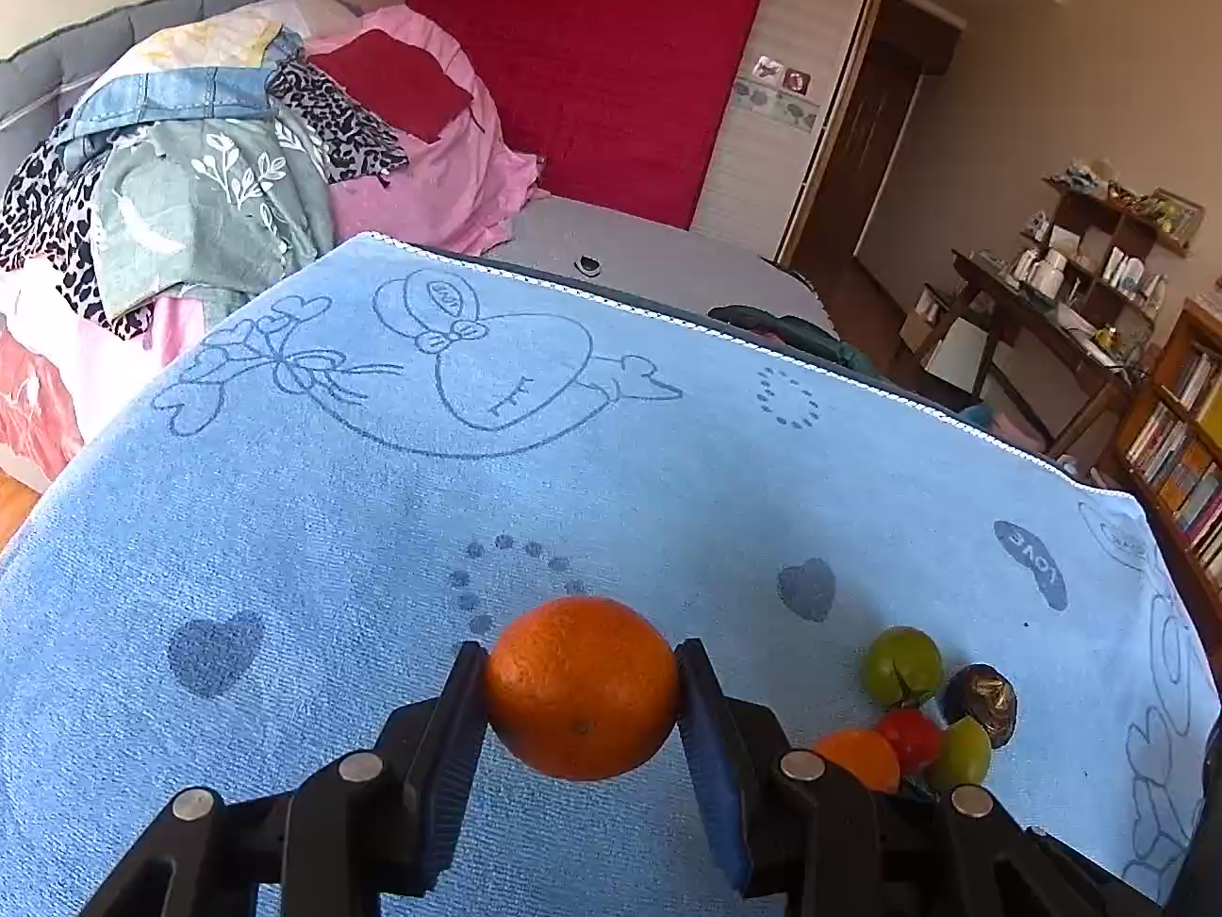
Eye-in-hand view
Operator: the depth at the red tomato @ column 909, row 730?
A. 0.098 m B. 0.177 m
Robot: B
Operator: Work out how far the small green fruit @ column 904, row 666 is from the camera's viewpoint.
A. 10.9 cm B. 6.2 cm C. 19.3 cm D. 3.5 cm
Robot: C
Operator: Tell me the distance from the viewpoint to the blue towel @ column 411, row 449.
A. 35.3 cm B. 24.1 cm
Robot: B
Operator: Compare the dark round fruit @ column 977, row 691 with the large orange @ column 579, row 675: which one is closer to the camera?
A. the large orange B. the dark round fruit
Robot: A
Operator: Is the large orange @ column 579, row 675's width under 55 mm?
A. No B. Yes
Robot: B
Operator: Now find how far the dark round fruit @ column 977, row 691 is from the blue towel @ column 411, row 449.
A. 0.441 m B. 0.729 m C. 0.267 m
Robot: C
